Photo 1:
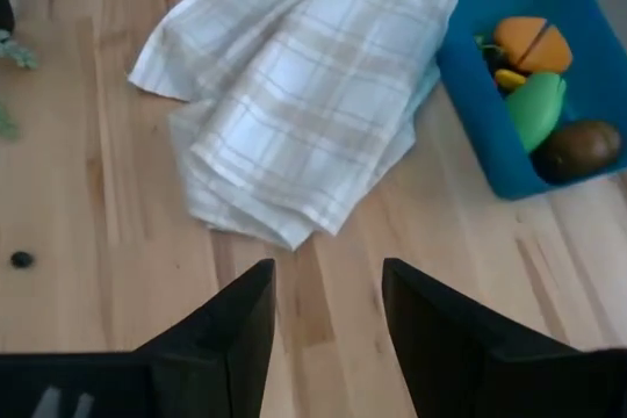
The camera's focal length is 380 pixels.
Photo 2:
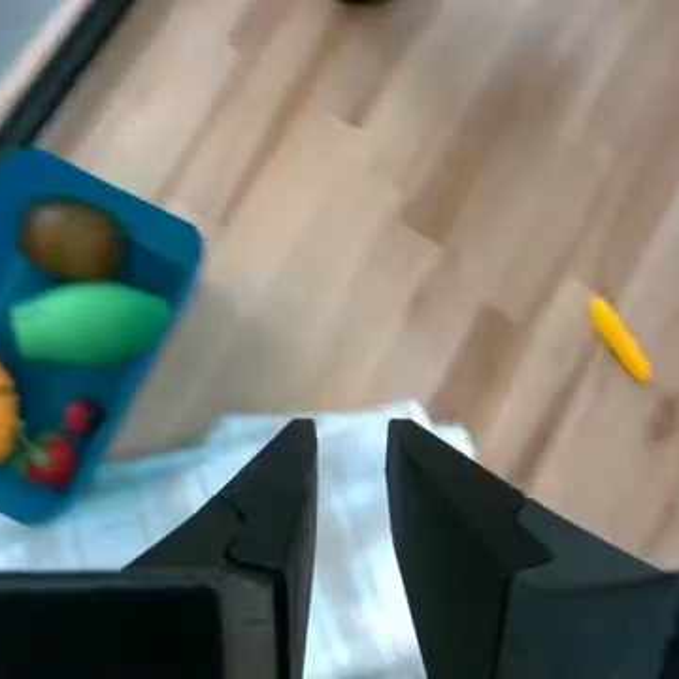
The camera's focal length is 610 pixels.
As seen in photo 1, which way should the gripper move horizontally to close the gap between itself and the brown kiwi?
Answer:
right
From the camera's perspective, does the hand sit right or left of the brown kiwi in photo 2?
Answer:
right
